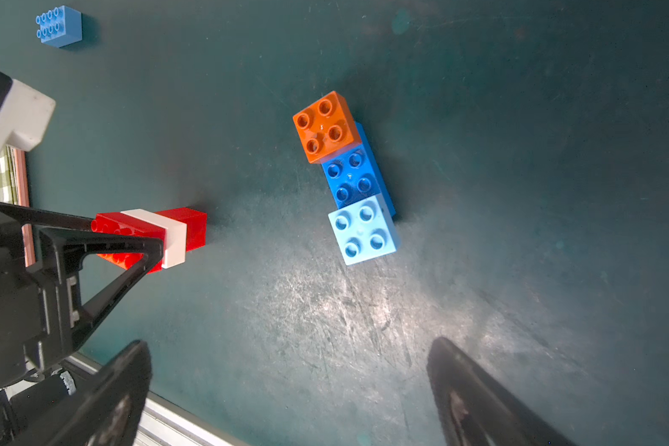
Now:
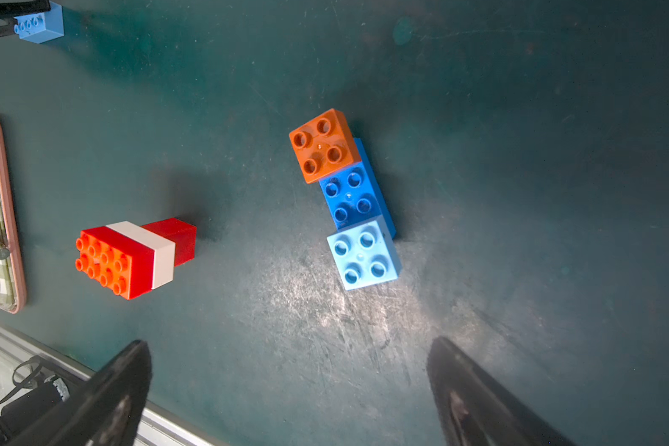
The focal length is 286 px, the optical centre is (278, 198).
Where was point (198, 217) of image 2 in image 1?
[206, 205]
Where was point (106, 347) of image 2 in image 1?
[113, 338]
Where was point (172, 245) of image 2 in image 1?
[184, 226]
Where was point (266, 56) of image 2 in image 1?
[273, 50]
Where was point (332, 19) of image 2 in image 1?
[334, 14]
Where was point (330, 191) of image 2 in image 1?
[332, 172]
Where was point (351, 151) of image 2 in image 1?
[351, 131]
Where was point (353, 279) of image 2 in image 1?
[352, 253]
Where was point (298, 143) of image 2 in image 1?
[301, 124]
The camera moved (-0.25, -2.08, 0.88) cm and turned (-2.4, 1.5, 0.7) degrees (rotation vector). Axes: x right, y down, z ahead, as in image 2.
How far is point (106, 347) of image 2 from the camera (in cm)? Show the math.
Same point in image 1: (113, 338)
Lens distortion: small, but non-square pixels can throw off triangulation
Estimated depth: about 37.5 cm
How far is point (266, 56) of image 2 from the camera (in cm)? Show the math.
Same point in image 1: (273, 50)
Lens distortion: small, but non-square pixels can throw off triangulation
Estimated depth: about 22.3 cm
